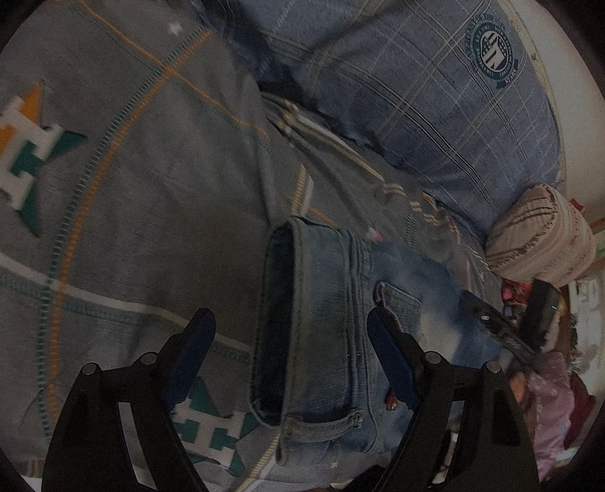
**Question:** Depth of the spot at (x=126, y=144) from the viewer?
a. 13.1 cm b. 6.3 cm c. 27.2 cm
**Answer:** a

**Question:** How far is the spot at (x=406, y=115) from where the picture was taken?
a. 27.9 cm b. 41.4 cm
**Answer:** a

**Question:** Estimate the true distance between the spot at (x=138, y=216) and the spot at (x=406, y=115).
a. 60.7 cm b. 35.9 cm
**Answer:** b

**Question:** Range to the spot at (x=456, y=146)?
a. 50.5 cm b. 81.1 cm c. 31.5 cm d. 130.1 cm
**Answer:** c

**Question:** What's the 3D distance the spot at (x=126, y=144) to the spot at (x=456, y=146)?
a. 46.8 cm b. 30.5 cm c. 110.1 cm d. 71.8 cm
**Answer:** a

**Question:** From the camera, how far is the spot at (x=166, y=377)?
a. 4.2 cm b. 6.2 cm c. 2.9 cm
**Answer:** b

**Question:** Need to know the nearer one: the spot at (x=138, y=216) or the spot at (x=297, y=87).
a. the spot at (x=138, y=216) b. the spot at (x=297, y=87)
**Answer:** a

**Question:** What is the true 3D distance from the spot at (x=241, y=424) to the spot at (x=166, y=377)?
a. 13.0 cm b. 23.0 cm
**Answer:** a

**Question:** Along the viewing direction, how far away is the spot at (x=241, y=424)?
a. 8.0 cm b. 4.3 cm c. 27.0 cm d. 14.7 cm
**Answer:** d

